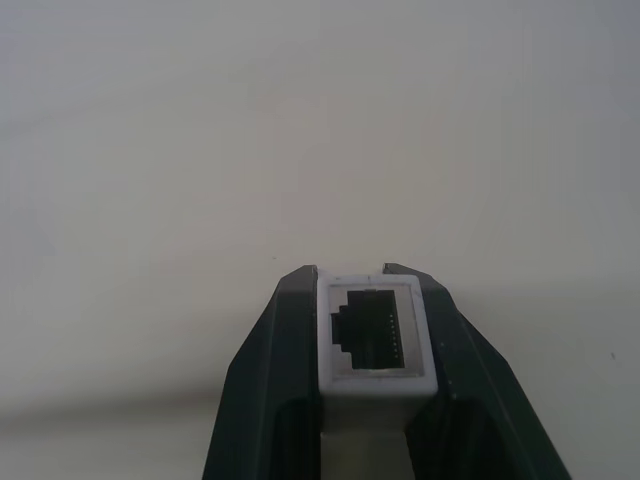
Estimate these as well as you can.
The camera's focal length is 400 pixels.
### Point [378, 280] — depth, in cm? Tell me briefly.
Roughly 7.5cm from the viewpoint.

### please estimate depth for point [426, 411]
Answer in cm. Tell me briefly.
6.5cm from the camera.

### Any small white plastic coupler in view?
Yes.

